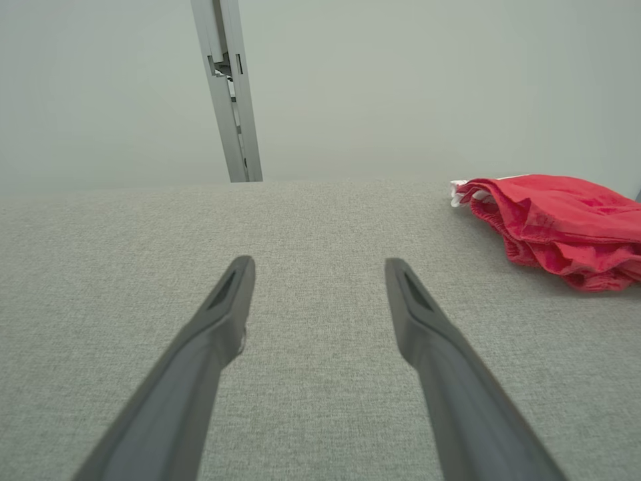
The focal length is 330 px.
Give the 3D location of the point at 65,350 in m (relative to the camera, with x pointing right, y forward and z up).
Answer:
(-0.176, 0.215, -0.076)

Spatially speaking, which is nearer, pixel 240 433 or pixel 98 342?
pixel 240 433

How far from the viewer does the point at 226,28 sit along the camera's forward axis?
0.59 m

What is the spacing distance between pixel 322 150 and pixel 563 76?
1.659 feet

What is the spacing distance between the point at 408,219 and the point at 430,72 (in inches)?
17.93

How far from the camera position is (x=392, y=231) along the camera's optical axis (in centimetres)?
31.8

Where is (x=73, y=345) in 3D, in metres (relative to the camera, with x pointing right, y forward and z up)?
(-0.172, 0.218, -0.073)

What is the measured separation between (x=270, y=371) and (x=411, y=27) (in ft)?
2.14

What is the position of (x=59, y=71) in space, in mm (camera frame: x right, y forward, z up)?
(-519, 613, 336)

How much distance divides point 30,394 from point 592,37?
0.96 m

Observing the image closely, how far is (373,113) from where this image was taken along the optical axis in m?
0.69

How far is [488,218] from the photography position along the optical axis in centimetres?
29.6

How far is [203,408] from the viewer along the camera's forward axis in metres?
0.07

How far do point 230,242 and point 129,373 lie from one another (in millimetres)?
141

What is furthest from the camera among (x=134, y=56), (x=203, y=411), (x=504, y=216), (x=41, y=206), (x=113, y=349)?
(x=134, y=56)

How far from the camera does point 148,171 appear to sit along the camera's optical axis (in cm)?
73.5

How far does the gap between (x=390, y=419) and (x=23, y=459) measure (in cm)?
20.1

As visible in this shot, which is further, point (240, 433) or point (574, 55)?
point (574, 55)

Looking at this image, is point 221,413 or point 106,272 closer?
point 221,413

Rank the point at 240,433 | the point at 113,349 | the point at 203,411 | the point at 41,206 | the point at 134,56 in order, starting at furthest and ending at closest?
the point at 134,56 > the point at 41,206 > the point at 113,349 > the point at 240,433 > the point at 203,411

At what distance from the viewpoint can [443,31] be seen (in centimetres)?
61.1

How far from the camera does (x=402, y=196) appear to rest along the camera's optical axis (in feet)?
1.26

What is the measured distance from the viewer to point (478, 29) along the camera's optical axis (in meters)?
0.61
